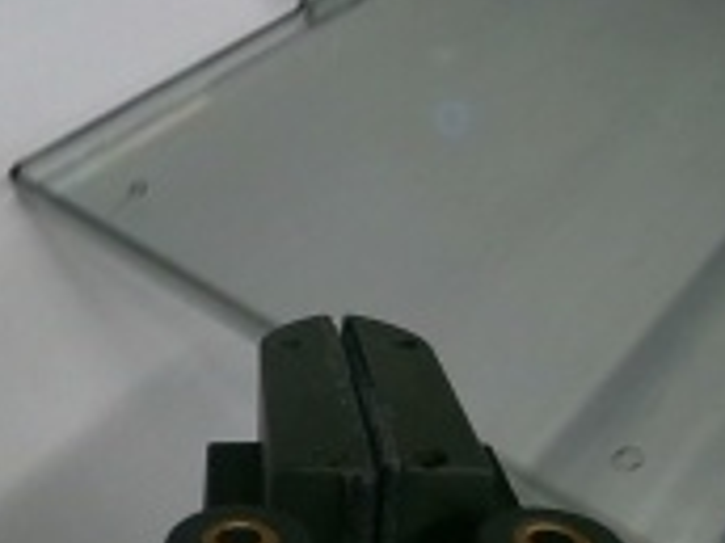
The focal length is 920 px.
From this vantage point, how far off is the lid at pixel <545, 166>? Answer: roughly 201 mm
Between point <722, 44> and point <706, 204>, which is further from where the shot was taken? Answer: point <722, 44>
How far from the camera would you say point <562, 279> is? Answer: roughly 182 mm
I'd like the distance from the camera to point <680, 183>. Answer: roughly 209 mm
Distance, point <246, 27> to the lid at pixel <545, 166>? Answer: roughly 71 mm
Work out whether point <69, 401> or point <330, 157> is the more distant one. Answer: point <330, 157>
depth of point <246, 27> Answer: roughly 201 mm
